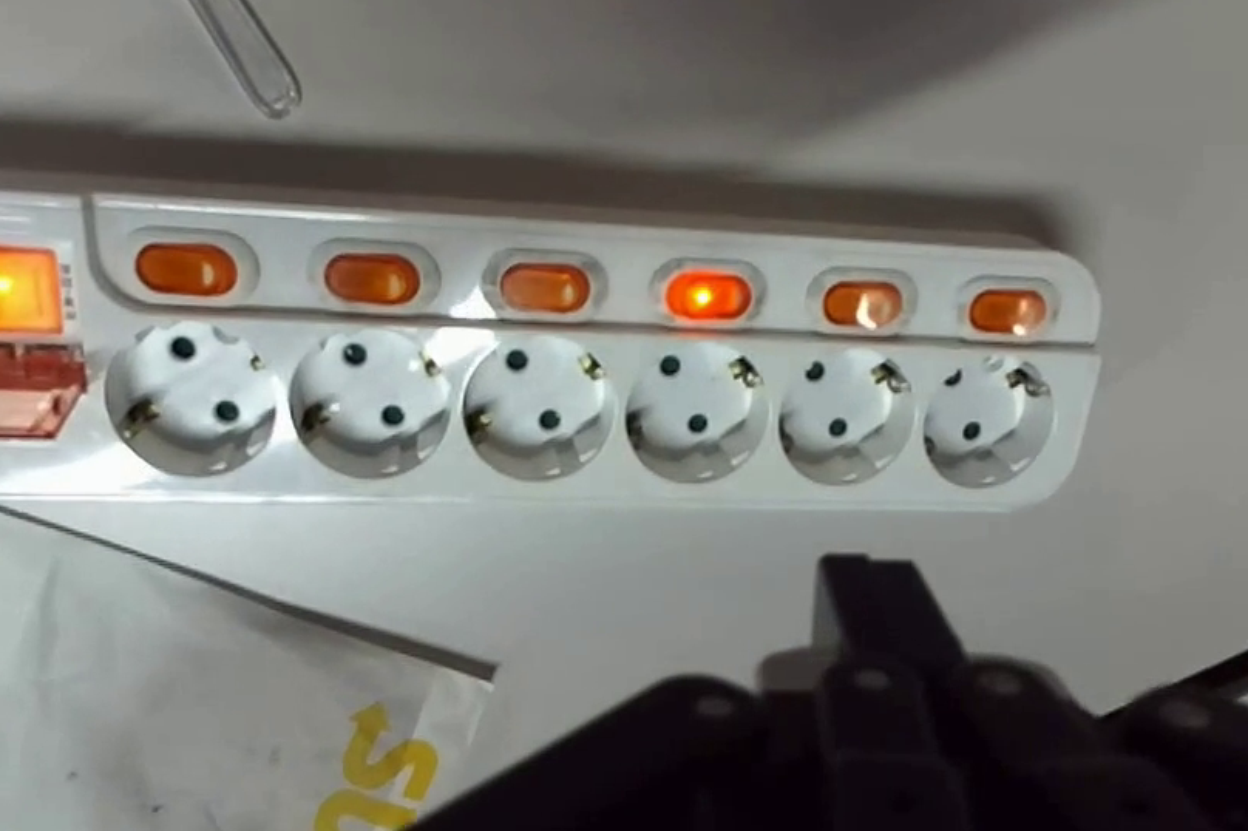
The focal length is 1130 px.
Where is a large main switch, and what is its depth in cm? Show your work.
Location: (8, 288)
Opposite edges: (8, 246), (8, 339)
Span in the image = 339 - 246 = 93 px
Real span ≈ 2.1 cm
Distance = focal length · real span / span in the image = 1130 · 2.1 / 93 = 25.5 cm
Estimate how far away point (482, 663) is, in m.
0.36
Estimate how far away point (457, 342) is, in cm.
28.4
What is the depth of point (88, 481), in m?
0.28
